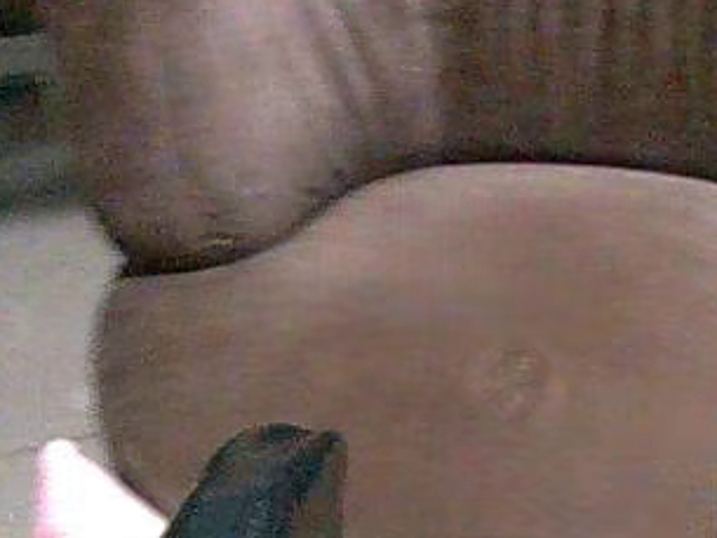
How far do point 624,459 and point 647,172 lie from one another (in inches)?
15.40

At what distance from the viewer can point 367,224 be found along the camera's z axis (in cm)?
81.0

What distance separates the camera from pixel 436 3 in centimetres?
83.7

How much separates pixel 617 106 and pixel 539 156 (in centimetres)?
8.3

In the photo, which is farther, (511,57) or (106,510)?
(511,57)

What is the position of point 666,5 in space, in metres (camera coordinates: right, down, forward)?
(0.266, -0.226, 0.830)

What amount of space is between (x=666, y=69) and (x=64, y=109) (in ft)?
1.638

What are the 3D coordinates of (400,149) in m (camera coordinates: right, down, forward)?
(0.039, -0.106, 0.879)

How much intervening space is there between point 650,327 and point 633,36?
1.004 ft

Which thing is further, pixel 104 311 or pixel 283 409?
pixel 104 311

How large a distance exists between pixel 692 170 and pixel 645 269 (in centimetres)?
20.0

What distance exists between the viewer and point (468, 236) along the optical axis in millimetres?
775

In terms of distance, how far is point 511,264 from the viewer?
730mm

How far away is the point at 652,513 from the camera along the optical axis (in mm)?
541

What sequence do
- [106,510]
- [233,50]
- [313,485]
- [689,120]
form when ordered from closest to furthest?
[313,485] → [106,510] → [233,50] → [689,120]

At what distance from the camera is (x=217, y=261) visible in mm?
772

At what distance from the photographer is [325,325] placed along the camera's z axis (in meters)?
0.681

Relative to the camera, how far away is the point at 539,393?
60.4cm

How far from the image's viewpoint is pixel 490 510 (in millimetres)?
550

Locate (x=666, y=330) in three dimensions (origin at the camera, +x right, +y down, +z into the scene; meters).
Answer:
(0.217, 0.043, 0.658)

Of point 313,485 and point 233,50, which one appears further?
point 233,50

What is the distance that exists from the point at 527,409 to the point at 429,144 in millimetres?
360

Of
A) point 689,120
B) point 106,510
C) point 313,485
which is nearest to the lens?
point 313,485
